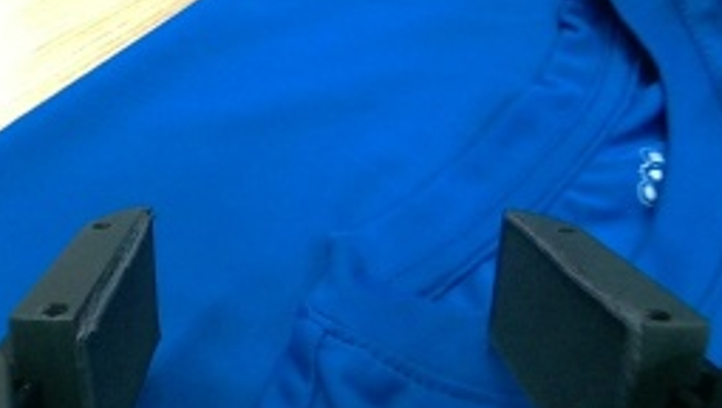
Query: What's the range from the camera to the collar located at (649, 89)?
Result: The camera is 17.7 cm from the collar located at (649, 89).
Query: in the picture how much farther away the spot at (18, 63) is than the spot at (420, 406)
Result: Estimated 5.4 cm.
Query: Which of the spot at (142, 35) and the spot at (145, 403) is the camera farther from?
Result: The spot at (142, 35) is the more distant one.
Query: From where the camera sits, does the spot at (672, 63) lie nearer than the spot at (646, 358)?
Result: no
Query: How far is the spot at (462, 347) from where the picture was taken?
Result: Its depth is about 10.6 cm.
